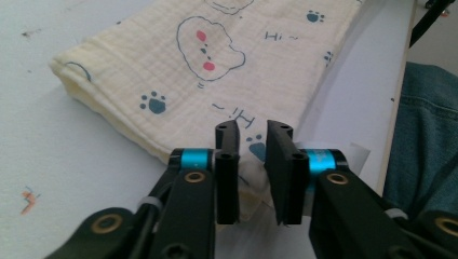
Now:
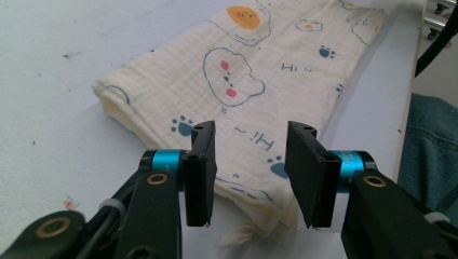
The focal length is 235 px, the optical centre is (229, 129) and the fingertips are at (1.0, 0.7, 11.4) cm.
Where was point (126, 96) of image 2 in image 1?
[86, 73]
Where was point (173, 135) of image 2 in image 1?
[142, 113]
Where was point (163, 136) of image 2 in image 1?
[131, 114]
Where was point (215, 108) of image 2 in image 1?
[191, 83]
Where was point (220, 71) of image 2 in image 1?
[196, 42]
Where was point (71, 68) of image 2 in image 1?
[31, 47]
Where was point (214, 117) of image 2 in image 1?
[190, 92]
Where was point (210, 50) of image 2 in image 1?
[184, 19]
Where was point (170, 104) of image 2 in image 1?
[138, 79]
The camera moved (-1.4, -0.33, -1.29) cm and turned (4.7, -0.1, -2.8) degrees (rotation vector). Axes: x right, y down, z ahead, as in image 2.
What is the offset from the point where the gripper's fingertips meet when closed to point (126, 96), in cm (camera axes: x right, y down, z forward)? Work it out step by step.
Match in image 1: (86, 73)
Lens distortion: small
Without the rotation = (86, 73) rotated by (-4.7, 0.1, 2.8) degrees = (91, 86)
Disparity in x = 91 - 126 = -35 px
Pixels from centre = 91 - 229 = -138 px
Depth = (focal length * move right - pixels from centre * move ahead) / disparity = (235 * (-1.4) - (-138) * (-1.29)) / (-35) = (-329 - 178.02) / (-35) = -507.02 / (-35) = 14.5 cm
Right of the camera = (x - centre x) * depth / focal length = (126 - 229) * 14.5 / 235 = -6.4 cm
Down from the camera = (y - centre y) * depth / focal length = (96 - 129) * 14.5 / 235 = -2.0 cm
From the fingertips = (right, down, depth) - fingertips = (-6.4, -2.0, 14.5) - (1.0, 0.7, 11.4) = (-7.4, -2.7, 3.1) cm
Between the fingers? no
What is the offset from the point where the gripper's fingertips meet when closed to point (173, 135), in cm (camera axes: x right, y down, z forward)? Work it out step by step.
Match in image 1: (142, 113)
Lens distortion: small
Without the rotation = (142, 113) rotated by (-4.7, 0.1, 2.8) degrees = (143, 128)
Disparity in x = 143 - 173 = -30 px
Pixels from centre = 143 - 229 = -86 px
Depth = (focal length * move right - pixels from centre * move ahead) / disparity = (235 * (-1.4) - (-86) * (-1.29)) / (-30) = (-329 - 110.94) / (-30) = -439.94 / (-30) = 14.7 cm
Right of the camera = (x - centre x) * depth / focal length = (173 - 229) * 14.7 / 235 = -3.5 cm
Down from the camera = (y - centre y) * depth / focal length = (135 - 129) * 14.7 / 235 = 0.4 cm
From the fingertips = (right, down, depth) - fingertips = (-3.5, 0.4, 14.7) - (1.0, 0.7, 11.4) = (-4.5, -0.3, 3.3) cm
Between the fingers? no
